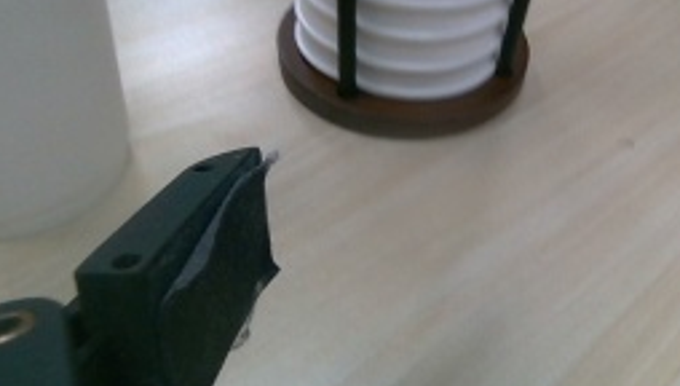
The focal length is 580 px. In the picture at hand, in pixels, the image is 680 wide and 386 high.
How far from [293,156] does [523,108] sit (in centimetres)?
9.7

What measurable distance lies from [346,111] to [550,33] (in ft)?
0.404

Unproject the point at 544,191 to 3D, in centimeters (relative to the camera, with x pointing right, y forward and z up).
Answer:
(7.5, 20.4, 0.0)

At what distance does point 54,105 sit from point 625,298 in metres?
0.176

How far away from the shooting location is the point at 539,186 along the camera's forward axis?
8.12 inches

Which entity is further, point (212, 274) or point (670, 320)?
point (670, 320)

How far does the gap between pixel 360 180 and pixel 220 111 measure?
6.5cm

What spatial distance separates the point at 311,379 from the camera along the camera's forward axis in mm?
164

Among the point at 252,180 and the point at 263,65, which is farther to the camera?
the point at 263,65

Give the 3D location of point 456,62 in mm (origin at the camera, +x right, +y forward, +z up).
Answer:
(43, 207, 48)

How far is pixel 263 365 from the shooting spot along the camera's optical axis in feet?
0.550

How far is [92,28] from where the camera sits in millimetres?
168

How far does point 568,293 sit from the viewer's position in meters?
0.178

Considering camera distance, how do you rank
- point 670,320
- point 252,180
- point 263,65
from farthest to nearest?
point 263,65 > point 670,320 > point 252,180

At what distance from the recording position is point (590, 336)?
16.8cm

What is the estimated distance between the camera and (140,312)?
0.070 meters

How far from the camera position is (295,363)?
0.550 ft

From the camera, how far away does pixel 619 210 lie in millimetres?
198

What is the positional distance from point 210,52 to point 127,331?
20.5 centimetres

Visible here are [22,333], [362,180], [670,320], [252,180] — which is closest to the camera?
[22,333]

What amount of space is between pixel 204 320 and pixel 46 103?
11.1 cm

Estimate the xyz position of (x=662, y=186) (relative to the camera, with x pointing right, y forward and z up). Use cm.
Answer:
(12.2, 20.5, 0.2)

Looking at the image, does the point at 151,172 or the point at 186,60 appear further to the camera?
the point at 186,60
